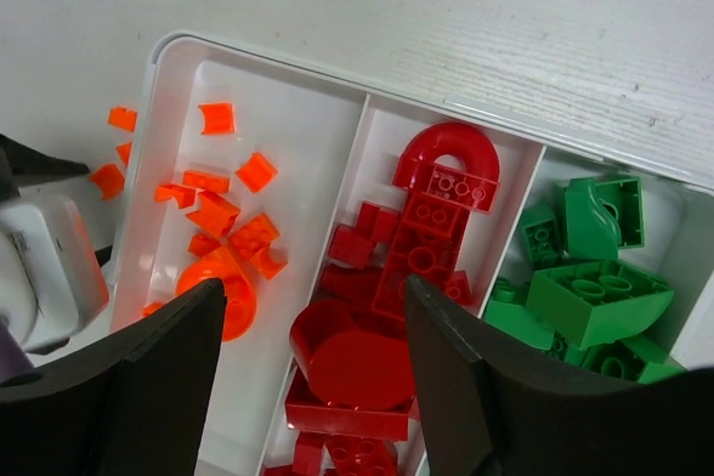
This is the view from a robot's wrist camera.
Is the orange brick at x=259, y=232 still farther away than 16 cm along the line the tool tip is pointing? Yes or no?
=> No.
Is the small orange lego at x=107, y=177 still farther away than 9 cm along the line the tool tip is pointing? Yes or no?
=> Yes.
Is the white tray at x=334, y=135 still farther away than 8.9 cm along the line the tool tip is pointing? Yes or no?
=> Yes.
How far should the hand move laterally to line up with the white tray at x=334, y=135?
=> Something like 0.8 cm right.
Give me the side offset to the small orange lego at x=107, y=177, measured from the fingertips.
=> Just about 12.7 cm left.
